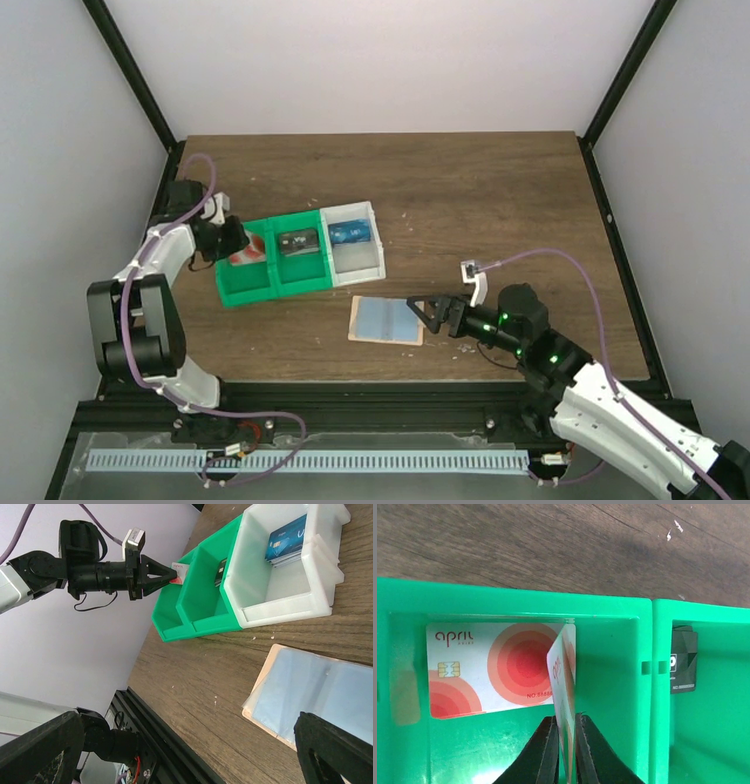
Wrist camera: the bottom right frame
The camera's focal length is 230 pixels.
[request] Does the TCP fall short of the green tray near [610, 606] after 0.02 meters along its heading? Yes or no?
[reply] yes
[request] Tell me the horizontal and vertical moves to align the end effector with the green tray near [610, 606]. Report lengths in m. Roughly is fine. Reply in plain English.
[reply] 0.02 meters right and 0.04 meters up to line up with the green tray near [610, 606].
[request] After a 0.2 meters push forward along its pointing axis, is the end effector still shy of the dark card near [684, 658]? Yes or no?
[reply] no
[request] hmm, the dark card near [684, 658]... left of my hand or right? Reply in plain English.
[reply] The dark card near [684, 658]? right.
